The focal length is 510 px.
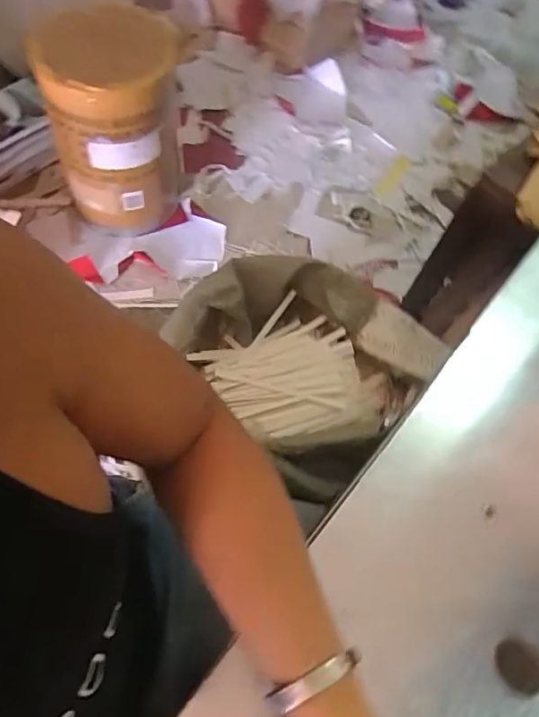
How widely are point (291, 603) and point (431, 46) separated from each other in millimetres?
2262

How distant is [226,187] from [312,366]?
1000mm

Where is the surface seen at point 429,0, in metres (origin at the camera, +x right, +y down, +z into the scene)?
(0.652, -1.458, 2.004)

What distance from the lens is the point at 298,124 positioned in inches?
71.14

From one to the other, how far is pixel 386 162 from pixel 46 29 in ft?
3.735

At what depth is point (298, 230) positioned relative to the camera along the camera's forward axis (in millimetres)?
1667

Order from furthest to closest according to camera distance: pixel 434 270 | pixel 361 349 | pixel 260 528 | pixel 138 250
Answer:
pixel 138 250
pixel 434 270
pixel 361 349
pixel 260 528

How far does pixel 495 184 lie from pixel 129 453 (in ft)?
2.678

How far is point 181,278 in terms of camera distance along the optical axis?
1.451 meters

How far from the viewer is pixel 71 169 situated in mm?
1290

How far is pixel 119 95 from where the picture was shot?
1114 millimetres

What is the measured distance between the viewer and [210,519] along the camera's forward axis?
0.373 meters

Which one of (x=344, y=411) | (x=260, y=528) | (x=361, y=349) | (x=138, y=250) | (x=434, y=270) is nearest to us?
(x=260, y=528)

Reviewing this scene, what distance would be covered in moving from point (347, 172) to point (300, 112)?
331 millimetres

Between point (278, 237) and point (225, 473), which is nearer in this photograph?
point (225, 473)

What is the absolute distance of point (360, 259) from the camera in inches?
63.98

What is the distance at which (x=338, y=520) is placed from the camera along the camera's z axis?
115.9cm

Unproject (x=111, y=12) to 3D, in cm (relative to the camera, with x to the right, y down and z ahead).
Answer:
(-38.9, -85.0, 118.4)

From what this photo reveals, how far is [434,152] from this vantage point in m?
1.831

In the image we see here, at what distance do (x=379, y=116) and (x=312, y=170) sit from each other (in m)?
0.379

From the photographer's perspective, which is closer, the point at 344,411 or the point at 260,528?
the point at 260,528

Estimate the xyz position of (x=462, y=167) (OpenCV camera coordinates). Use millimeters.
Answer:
(657, -652, 1722)

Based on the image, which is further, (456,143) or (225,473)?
(456,143)
